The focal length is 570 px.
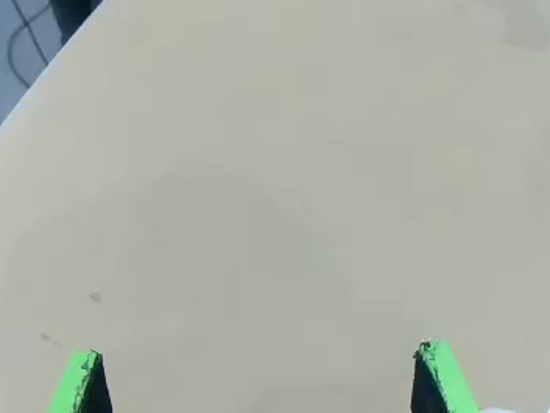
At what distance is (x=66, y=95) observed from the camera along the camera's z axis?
1.757ft

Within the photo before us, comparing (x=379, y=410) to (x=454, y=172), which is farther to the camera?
(x=454, y=172)

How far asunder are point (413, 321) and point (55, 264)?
325 mm

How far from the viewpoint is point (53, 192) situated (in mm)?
507

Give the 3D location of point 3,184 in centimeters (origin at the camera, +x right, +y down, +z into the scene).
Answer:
(-26.3, -2.3, 50.8)

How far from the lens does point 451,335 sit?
0.475 metres

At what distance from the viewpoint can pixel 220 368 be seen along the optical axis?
46.5 cm

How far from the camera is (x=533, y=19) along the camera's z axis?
0.572 m

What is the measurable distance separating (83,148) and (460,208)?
36.0cm

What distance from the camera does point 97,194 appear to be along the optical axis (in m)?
0.508

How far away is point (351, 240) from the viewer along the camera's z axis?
498 mm

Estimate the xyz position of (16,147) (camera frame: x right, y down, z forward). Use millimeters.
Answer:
(-255, -60, 519)

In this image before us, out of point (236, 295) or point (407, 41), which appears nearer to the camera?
point (236, 295)

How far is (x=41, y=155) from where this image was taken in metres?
0.517

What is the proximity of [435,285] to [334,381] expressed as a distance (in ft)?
0.402

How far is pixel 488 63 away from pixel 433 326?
278 millimetres

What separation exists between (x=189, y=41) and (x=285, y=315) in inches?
11.35

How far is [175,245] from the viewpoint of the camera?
1.624 feet

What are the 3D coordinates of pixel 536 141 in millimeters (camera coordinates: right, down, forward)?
(264, -67, 529)

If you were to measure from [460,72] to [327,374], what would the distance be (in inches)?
12.82

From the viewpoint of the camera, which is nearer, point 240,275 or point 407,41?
point 240,275
